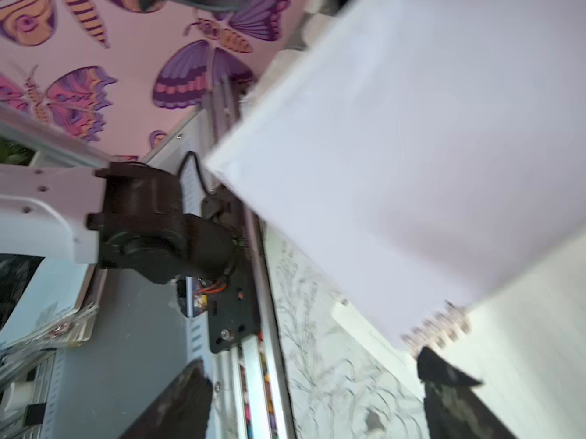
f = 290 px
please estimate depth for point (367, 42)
0.111 metres
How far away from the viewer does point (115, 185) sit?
0.268 metres
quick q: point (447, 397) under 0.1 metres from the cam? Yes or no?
Yes
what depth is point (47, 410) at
0.548 metres
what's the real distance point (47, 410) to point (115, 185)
0.509 metres
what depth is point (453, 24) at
0.107 metres
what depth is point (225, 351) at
0.334 metres
